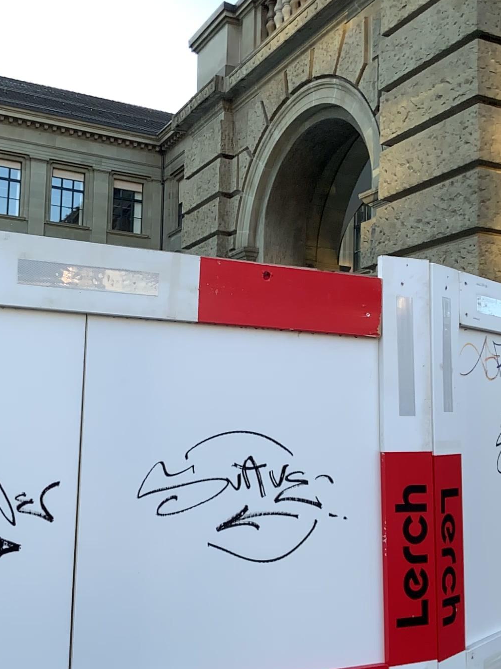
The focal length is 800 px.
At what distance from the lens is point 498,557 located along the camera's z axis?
8.10 feet

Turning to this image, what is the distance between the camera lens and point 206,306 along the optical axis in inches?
69.4

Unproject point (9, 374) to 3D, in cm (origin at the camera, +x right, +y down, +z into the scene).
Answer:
(-49, 8, 159)

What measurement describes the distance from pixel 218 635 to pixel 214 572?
14 cm

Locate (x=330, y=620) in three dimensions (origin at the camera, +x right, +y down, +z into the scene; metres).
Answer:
(0.19, 0.66, 1.85)

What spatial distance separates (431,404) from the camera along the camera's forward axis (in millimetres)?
2161

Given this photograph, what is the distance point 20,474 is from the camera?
1599 millimetres

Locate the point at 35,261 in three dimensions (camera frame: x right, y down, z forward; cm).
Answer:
(-43, -15, 160)

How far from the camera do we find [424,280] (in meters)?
2.15

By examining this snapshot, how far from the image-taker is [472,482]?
7.47ft

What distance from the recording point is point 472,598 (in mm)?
2258

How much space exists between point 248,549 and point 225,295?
0.58 meters

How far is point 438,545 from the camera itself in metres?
2.13

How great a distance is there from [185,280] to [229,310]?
0.12 m

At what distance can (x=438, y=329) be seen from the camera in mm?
2180
